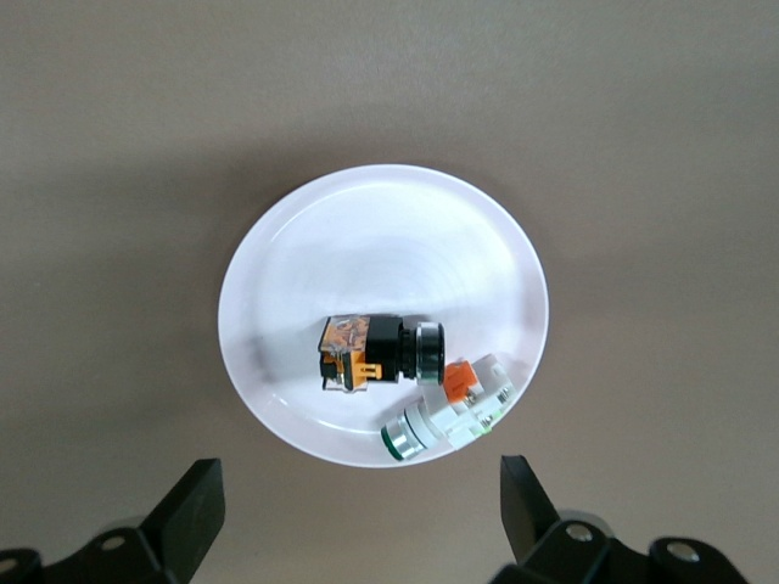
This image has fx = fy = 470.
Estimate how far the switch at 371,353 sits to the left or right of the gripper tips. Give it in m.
Right: 0.001 m.

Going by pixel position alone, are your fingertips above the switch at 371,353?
No.

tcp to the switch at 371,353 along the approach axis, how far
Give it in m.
0.085 m.

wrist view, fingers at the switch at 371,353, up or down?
Up.

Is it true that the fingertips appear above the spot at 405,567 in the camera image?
Yes.

